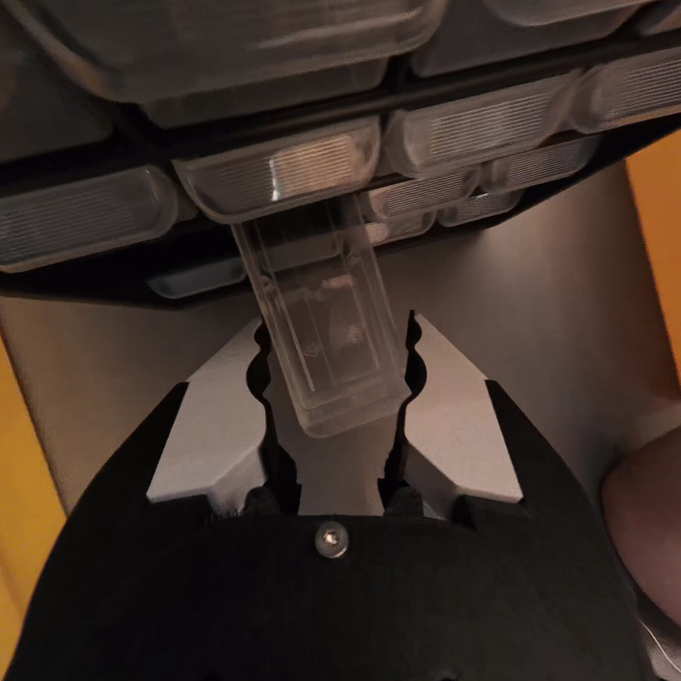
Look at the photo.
### Now determine: the spot at (669, 390) or the spot at (206, 248), which is farther from the camera?
The spot at (669, 390)

### is the spot at (152, 306) closer than 0.13 m to the camera
No

### the camera and the spot at (370, 144) more than 0.03 m apart?
Yes

